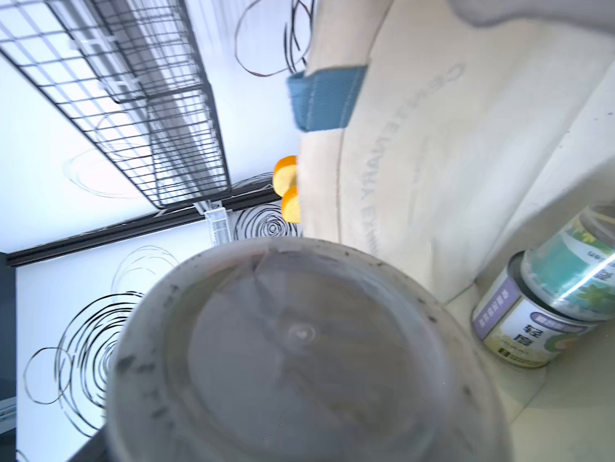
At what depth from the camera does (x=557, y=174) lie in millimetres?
261

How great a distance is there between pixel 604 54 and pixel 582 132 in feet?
0.21

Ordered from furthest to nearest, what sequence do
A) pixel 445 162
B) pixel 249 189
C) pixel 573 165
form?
pixel 249 189, pixel 573 165, pixel 445 162

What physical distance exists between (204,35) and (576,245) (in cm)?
42.7

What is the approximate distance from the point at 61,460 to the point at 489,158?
955 millimetres

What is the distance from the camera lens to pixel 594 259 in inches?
8.74

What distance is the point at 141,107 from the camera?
14.60 inches

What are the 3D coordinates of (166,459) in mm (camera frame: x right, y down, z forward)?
(-27, 40, 50)

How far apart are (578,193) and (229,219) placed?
650mm

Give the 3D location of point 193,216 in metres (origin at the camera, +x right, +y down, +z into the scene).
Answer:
(-0.316, -0.038, 0.727)

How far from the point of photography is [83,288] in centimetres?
66.8

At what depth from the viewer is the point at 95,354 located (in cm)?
63.3

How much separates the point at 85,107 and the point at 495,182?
1.651ft

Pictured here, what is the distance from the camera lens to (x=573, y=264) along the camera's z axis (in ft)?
0.76

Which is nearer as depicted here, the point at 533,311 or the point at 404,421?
the point at 404,421

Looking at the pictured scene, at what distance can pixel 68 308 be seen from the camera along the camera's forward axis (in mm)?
651

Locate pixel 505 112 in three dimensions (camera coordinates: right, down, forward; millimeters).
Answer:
(134, -76, 206)

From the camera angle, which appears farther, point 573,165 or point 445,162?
point 573,165

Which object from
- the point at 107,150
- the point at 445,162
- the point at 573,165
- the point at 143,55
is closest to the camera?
the point at 445,162

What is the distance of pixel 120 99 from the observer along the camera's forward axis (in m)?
0.33

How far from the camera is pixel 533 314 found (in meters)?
0.26

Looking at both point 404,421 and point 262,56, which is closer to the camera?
point 404,421

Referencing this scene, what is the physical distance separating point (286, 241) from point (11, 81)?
434 mm
